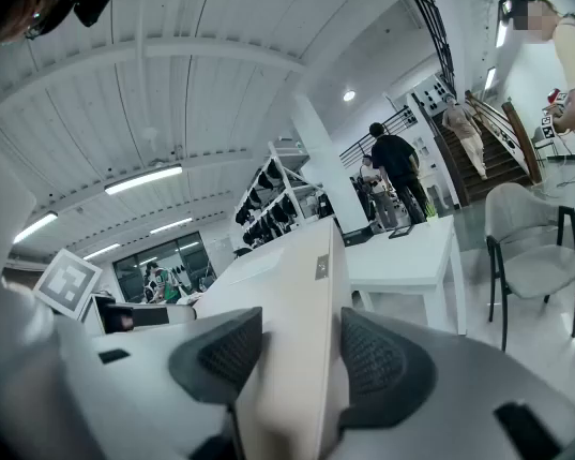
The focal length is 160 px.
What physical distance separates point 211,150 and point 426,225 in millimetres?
3211

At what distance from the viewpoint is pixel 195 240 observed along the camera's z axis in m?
5.29

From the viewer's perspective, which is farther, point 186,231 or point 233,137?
point 186,231

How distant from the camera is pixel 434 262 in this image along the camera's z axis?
0.38 meters

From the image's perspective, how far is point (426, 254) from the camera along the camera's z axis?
1.450 feet

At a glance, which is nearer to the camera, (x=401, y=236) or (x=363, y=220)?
(x=401, y=236)

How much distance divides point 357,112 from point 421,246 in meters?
7.96

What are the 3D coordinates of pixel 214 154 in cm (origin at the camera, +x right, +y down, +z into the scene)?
(-138.1, -139.6, 277.9)

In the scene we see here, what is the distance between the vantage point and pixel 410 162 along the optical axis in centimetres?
187.1

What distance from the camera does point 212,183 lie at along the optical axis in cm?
384.4

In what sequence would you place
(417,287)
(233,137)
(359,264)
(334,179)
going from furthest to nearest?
(233,137) → (334,179) → (359,264) → (417,287)

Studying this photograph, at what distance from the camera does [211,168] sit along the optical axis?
10.562 ft

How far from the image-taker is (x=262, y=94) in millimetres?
1886

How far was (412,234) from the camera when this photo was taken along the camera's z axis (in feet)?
2.21

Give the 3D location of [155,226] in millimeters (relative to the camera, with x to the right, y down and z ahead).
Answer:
(-3857, -95, 4091)

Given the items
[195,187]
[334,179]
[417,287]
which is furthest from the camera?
[195,187]

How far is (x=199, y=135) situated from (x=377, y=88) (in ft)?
24.21

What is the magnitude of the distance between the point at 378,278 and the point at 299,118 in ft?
6.74

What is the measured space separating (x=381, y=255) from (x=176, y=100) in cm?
253.9

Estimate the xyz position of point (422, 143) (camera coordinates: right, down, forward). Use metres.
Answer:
(3.864, -2.562, 3.449)

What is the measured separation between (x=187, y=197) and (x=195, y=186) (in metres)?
0.58

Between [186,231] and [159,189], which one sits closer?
[159,189]

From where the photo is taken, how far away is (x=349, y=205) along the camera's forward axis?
68.04 inches
